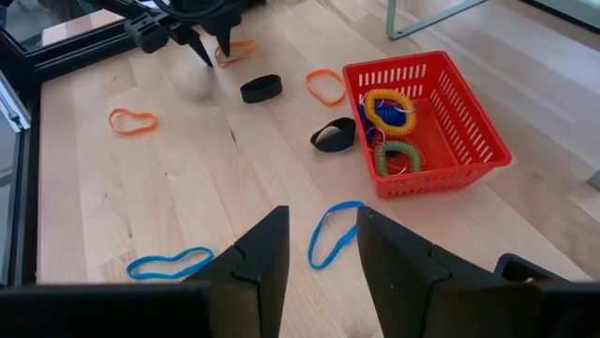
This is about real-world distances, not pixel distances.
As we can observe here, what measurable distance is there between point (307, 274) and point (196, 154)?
0.631 feet

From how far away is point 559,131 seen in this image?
1.039 feet

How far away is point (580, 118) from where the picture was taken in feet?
1.06

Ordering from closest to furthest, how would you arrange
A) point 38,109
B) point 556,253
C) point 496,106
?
point 556,253 < point 496,106 < point 38,109

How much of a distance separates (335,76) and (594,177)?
0.29m

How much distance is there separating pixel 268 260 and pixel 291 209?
23.7 cm

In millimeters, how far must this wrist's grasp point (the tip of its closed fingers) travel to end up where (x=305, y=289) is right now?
170

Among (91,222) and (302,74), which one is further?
(302,74)

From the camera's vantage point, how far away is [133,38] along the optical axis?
0.37 m

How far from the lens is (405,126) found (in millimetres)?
304

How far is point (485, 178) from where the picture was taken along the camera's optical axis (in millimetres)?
296

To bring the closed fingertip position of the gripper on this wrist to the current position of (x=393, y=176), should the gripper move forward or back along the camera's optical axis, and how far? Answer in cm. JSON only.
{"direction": "forward", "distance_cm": 13.6}

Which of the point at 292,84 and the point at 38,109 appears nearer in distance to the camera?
the point at 292,84

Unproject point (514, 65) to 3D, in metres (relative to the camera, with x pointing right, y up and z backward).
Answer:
(0.273, 0.129, -0.381)

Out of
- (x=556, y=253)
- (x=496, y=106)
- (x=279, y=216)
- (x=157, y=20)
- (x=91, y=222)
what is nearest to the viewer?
(x=279, y=216)

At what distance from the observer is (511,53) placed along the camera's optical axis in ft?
1.29

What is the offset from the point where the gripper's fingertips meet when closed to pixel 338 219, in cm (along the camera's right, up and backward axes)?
(2.8, -3.1, -18.1)

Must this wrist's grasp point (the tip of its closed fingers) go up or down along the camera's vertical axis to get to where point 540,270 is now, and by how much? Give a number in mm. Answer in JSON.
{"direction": "down", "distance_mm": 48}

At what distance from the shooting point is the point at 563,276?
0.24m

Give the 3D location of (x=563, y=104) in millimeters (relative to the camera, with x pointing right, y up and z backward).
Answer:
(296, 70, -337)

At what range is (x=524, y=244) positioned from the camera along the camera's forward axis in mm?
256

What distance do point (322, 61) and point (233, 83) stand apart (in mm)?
129

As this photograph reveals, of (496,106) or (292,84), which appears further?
(292,84)

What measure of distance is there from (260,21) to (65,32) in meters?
0.38

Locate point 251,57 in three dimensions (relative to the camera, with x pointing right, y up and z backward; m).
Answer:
(-0.071, 0.164, -0.457)

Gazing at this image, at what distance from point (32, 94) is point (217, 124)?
1.040ft

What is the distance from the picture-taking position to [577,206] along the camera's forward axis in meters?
0.27
